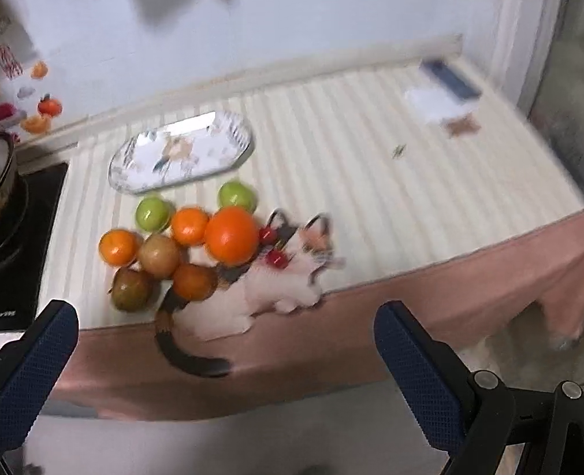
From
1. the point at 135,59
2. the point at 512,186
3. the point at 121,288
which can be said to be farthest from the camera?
the point at 135,59

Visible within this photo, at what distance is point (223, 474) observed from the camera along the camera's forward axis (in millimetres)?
990

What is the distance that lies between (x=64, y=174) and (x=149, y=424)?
3.022 ft

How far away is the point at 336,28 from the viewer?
0.66 metres

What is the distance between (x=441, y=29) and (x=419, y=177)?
17.06 inches

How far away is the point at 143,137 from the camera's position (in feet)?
2.14

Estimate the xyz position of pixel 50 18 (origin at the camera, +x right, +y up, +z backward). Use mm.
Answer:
(-437, 408, -460)

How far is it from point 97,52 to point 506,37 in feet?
2.91

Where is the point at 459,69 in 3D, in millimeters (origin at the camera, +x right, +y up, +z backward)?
(422, 381, -725)

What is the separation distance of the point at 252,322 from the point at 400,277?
0.695 ft

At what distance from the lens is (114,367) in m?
0.44

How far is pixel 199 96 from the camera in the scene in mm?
706

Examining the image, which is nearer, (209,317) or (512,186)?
(209,317)

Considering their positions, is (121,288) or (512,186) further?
(512,186)

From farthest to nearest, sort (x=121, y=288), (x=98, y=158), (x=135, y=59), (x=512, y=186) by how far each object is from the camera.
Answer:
(x=98, y=158) → (x=135, y=59) → (x=512, y=186) → (x=121, y=288)

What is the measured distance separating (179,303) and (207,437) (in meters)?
0.83

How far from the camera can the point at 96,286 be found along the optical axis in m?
0.51

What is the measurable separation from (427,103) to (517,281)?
15.55 inches

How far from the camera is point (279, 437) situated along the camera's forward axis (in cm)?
105.3

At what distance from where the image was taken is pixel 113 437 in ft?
3.45

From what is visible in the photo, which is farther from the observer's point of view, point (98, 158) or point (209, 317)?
point (98, 158)

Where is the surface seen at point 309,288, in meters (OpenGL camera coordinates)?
(0.026, -0.070, -0.488)

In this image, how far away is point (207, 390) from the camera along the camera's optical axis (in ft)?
1.50
